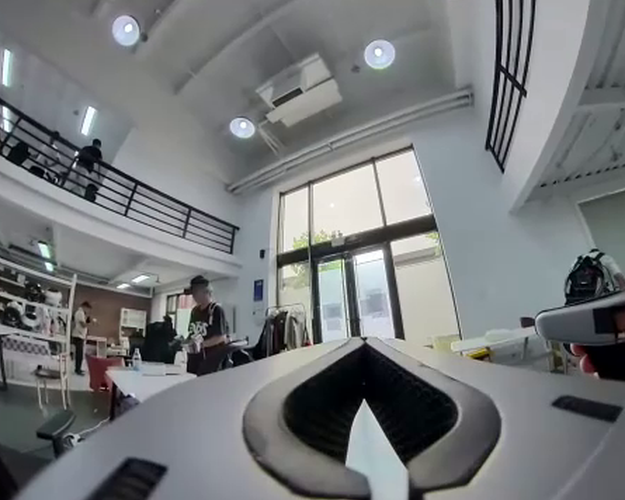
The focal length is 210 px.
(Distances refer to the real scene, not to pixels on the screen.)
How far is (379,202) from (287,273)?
8.543ft

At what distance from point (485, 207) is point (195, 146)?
262.62 inches

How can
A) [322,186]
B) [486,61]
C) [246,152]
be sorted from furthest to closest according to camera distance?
1. [246,152]
2. [322,186]
3. [486,61]

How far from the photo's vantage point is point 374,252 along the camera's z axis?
3.93m

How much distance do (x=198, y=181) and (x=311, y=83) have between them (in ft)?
11.70

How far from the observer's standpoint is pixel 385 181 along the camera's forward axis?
4104 millimetres

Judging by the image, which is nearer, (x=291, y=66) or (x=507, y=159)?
(x=507, y=159)

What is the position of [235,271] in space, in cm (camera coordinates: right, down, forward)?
(-195.6, 55.5, 541.0)

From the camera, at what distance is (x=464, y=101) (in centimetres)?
286.7

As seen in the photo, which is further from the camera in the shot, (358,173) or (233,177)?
(233,177)

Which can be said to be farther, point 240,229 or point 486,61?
point 240,229

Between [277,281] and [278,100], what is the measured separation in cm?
377.5

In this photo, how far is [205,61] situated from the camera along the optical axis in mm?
3643

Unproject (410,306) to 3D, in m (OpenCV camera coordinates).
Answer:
(1.654, 1.016, 3.337)

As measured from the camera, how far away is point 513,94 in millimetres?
1437

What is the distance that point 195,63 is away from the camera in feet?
12.09

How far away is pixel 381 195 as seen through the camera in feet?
13.33

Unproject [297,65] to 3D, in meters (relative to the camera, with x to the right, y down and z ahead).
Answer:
(-0.445, -3.338, 3.133)

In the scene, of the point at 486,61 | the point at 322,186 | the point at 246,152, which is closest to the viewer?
the point at 486,61

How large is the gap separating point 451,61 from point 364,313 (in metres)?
5.06

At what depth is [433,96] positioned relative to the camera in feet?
11.11

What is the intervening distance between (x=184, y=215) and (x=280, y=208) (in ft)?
7.55

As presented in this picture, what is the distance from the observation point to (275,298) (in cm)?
489.9
